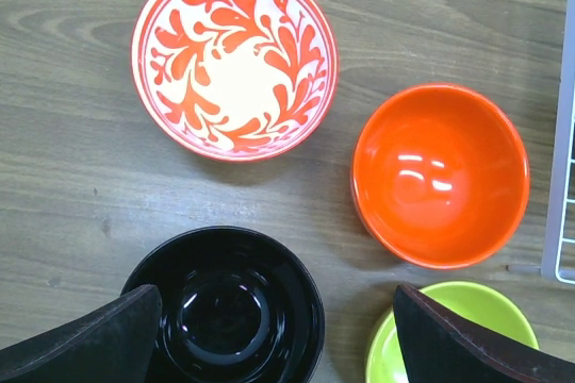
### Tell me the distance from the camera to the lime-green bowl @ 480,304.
26.8 cm

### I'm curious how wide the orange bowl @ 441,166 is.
11.0 cm

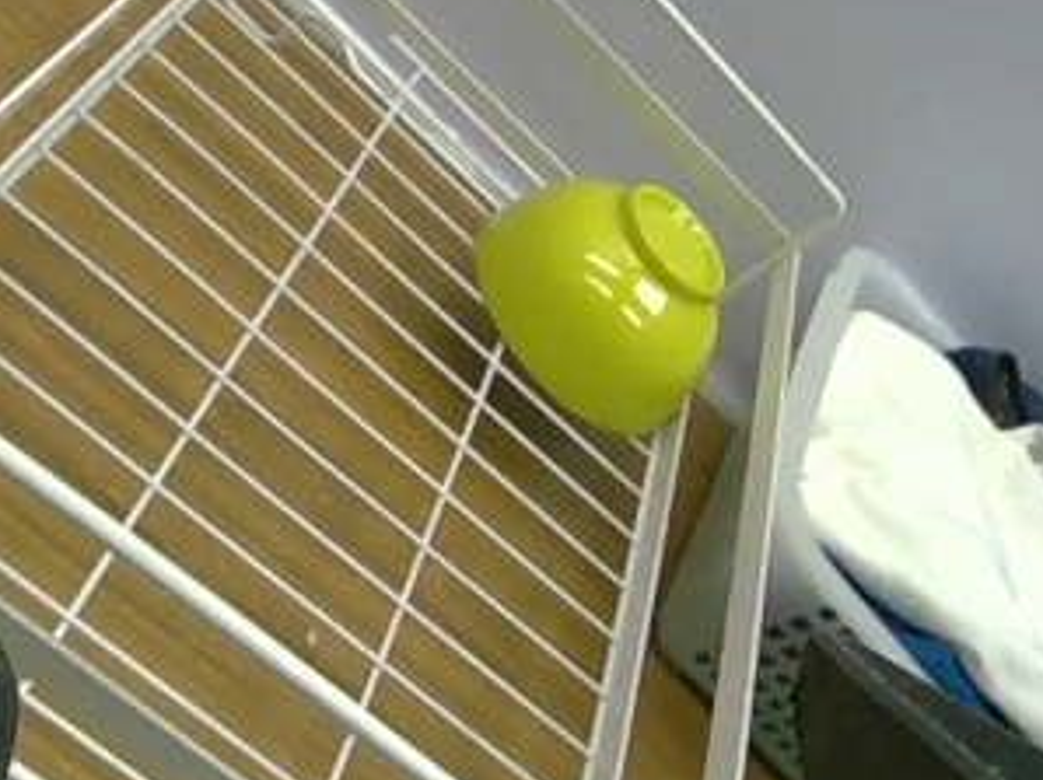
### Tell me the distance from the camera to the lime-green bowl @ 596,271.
51.8 cm

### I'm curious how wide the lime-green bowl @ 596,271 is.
9.9 cm

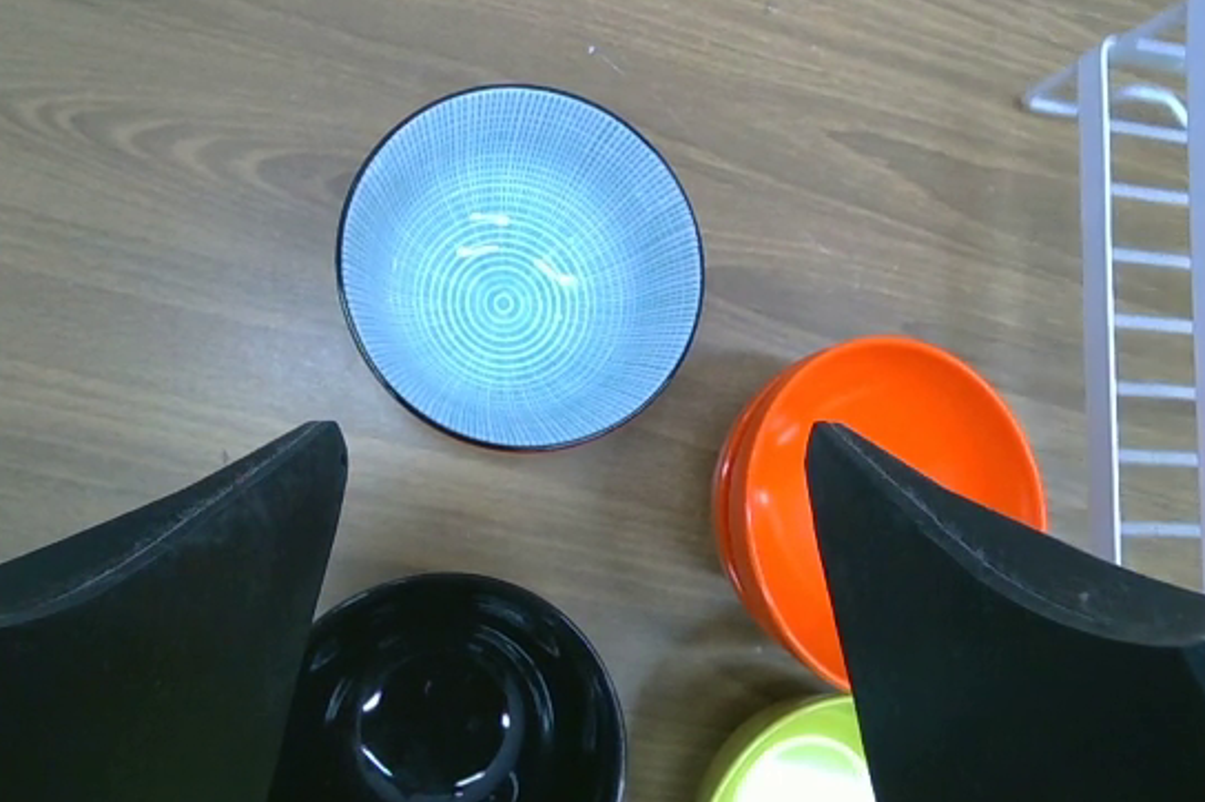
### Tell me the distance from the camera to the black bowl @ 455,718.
29.6 cm

